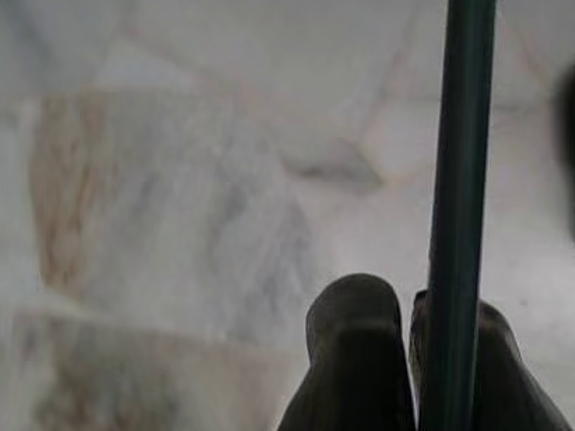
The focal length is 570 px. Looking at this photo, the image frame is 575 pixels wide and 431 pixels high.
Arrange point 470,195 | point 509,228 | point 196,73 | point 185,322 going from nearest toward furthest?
point 470,195, point 509,228, point 196,73, point 185,322

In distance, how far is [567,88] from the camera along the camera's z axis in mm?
548

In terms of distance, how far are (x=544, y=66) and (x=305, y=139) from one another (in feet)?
0.89

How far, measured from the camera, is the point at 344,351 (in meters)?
0.07

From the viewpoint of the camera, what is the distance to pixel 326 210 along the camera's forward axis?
678 millimetres

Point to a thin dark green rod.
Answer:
(462, 125)

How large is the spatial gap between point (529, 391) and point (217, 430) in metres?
0.83

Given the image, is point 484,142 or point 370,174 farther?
point 370,174

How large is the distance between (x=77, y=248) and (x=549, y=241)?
64.0 centimetres

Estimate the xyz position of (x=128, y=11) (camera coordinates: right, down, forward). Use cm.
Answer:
(-19.4, -25.0, 74.3)

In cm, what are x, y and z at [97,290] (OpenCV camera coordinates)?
(-27.4, 11.1, 85.8)

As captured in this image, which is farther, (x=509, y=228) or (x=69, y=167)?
(x=69, y=167)

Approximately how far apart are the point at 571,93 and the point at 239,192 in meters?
0.39

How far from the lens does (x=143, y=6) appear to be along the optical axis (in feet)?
2.39

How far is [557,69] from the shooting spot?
0.55 metres

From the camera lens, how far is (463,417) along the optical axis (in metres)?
0.06

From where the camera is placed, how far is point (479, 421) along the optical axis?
61 millimetres

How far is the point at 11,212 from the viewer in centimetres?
89.3
